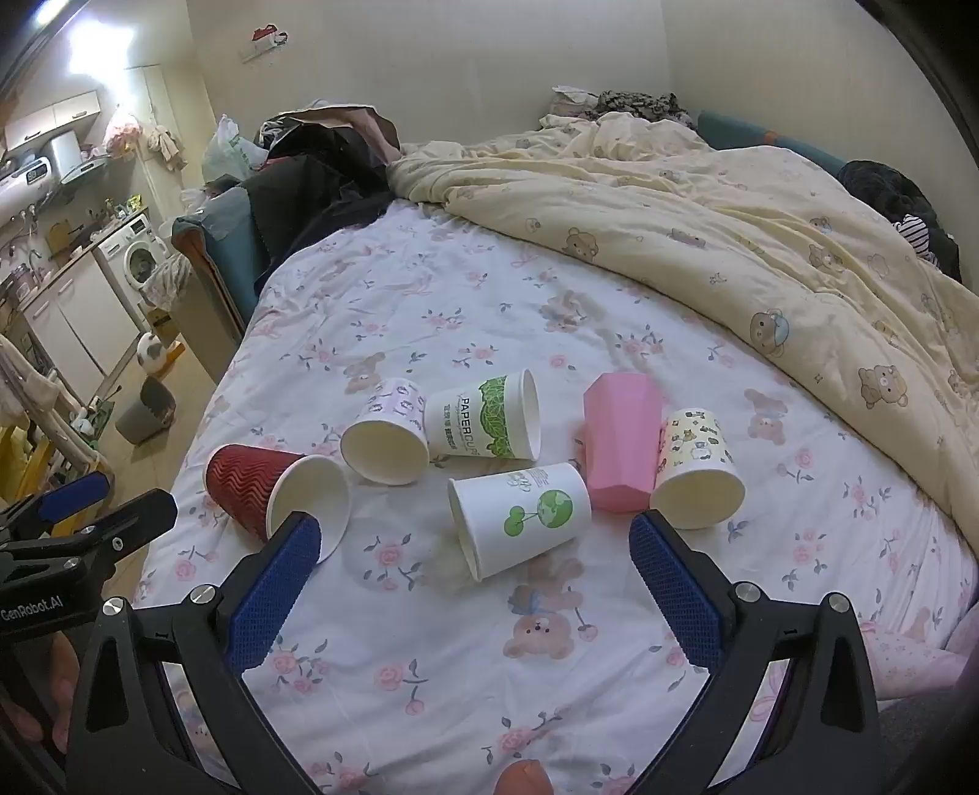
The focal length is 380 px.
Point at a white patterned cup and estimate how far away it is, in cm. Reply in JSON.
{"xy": [382, 445], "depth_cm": 28.7}
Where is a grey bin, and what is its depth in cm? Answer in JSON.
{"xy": [151, 415], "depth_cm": 108.5}
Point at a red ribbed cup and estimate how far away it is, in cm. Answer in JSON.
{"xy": [243, 476], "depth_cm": 24.2}
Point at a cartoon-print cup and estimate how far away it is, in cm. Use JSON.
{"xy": [698, 490], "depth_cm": 21.7}
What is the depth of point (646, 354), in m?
0.364
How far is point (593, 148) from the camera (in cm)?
93.7
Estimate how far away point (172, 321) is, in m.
0.815
